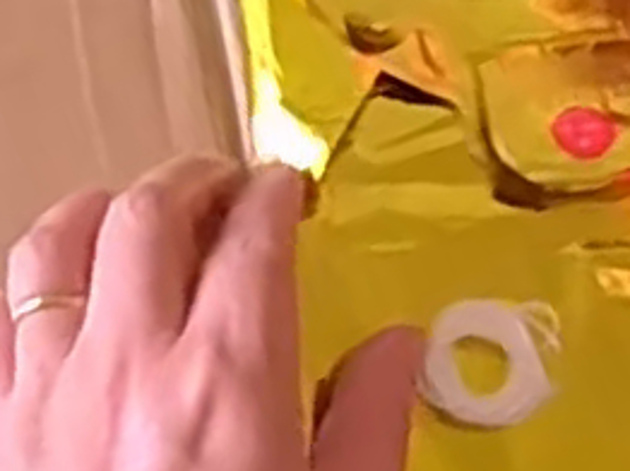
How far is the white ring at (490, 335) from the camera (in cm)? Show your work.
Opposite edges: (421, 387), (554, 387)
Real size: about 3.2 cm
Size in pixels = 554 - 421 = 133 px
Focal length: about 1480 px
Distance from the camera = focal length * real size / size in pixels = 1480 * 3.2 / 133 = 35.6 cm
